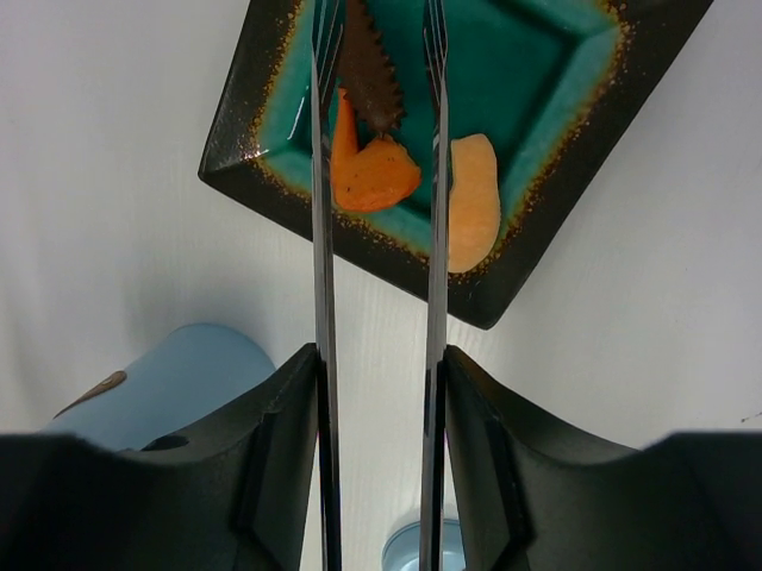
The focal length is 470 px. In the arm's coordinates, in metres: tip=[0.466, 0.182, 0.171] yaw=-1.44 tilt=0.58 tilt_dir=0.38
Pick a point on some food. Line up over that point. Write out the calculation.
Food: pixel (474, 196)
Spot straight below the gripper: (421, 250)
Offset right in the picture ≈ 0.031 m
Offset up in the picture ≈ 0.033 m
Picture right, in the arm's axes = (cos(yaw), sin(yaw)) = (cos(-1.44), sin(-1.44)) = (0.130, -0.991)
Picture up, in the arm's axes = (-sin(yaw), cos(yaw)) = (0.991, 0.130)
Move = offset right × picture right + offset up × picture up = 0.031 × (0.130, -0.991) + 0.033 × (0.991, 0.130) = (0.037, -0.026) m
Goal = tip + move = (0.466, 0.182) + (0.037, -0.026) = (0.503, 0.156) m
Length of the move = √(0.037² + (-0.026)²) = 0.045 m
Lined up already (within 0.02 m)? 0.045 ≥ 0.02, so no
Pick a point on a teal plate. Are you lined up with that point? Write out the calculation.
Teal plate: pixel (551, 76)
Spot straight below the gripper: (421, 250)
Offset right in the picture ≈ 0.068 m
Offset up in the picture ≈ 0.096 m
Picture right, in the arm's axes = (cos(yaw), sin(yaw)) = (cos(-1.44), sin(-1.44)) = (0.130, -0.991)
Picture up, in the arm's axes = (-sin(yaw), cos(yaw)) = (0.991, 0.130)
Move = offset right × picture right + offset up × picture up = 0.068 × (0.130, -0.991) + 0.096 × (0.991, 0.130) = (0.104, -0.055) m
Goal = tip + move = (0.466, 0.182) + (0.104, -0.055) = (0.570, 0.127) m
Length of the move = √(0.104² + (-0.055)²) = 0.118 m
Lined up (within 0.02 m)? 0.118 ≥ 0.02, so no
